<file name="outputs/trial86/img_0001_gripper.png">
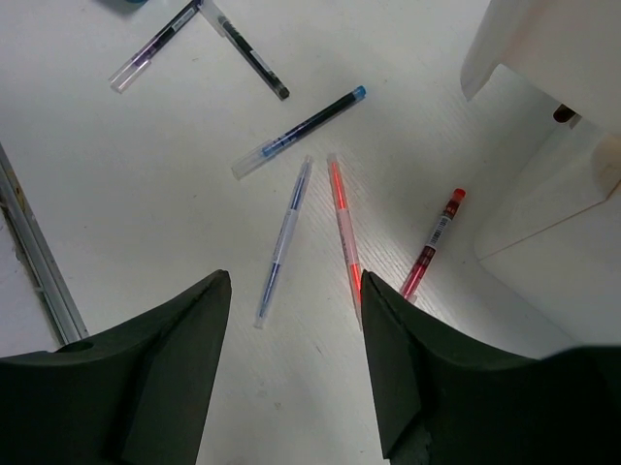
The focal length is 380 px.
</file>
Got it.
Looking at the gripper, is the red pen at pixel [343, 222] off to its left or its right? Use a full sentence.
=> The red pen at pixel [343, 222] is positioned to the gripper's right.
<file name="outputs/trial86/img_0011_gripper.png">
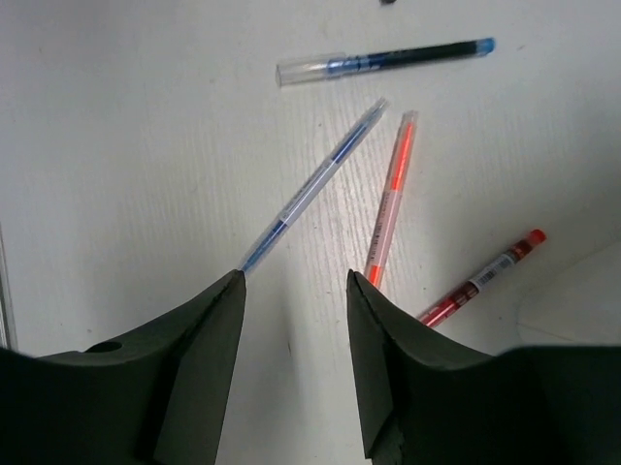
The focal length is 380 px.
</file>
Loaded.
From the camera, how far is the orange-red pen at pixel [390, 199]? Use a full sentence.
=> The orange-red pen at pixel [390, 199] lies at roughly 9.2 inches from the camera.
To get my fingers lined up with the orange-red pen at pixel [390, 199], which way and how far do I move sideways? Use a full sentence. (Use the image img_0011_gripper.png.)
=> Taken left-right from the claw, the orange-red pen at pixel [390, 199] is located 2.2 inches to the right.
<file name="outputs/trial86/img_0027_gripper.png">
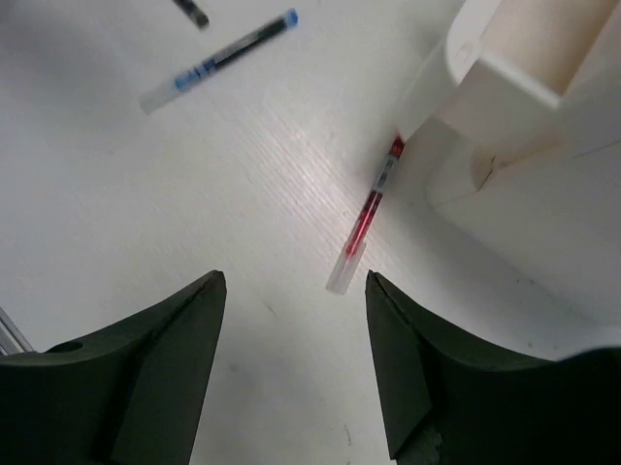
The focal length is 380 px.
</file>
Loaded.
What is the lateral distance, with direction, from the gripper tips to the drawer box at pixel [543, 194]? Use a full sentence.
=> I need to move sideways to line up with the drawer box at pixel [543, 194], and the move is 5.1 inches to the right.
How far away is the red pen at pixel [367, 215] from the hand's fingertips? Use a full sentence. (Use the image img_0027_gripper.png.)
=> From the end effector fingertips to the red pen at pixel [367, 215] it is 6.1 inches.
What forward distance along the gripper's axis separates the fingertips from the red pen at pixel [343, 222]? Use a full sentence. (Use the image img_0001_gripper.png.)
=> The remaining forward travel before the fingers are even with the red pen at pixel [343, 222] is 5.1 inches.
